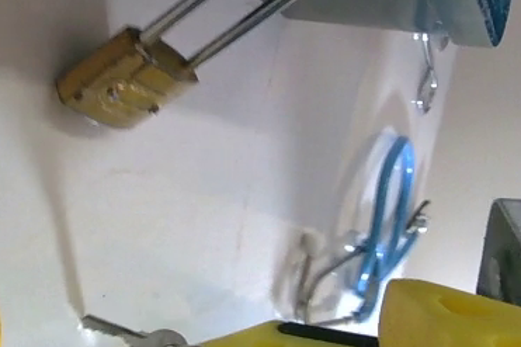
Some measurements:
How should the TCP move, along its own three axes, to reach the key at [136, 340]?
left 1.6 cm, down 8.1 cm and forward 6.4 cm
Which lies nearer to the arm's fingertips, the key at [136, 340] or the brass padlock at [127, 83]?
brass padlock
